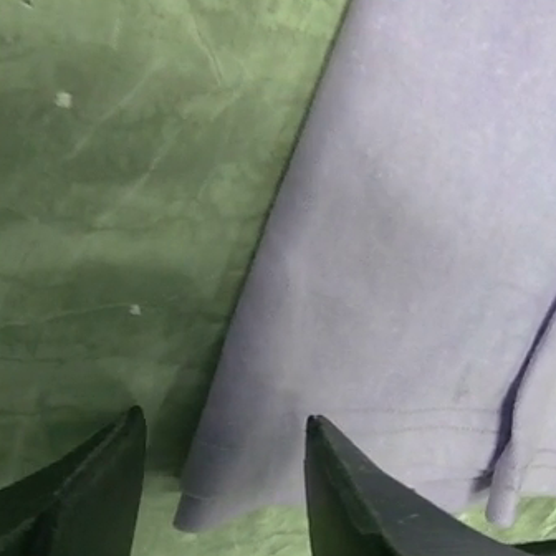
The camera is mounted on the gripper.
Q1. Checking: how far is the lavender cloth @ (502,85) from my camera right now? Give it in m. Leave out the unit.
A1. 0.153

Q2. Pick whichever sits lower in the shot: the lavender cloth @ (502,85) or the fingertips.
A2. the fingertips

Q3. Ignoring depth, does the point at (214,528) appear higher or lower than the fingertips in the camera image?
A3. lower

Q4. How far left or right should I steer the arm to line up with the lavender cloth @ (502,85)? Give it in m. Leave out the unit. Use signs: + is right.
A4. +0.066

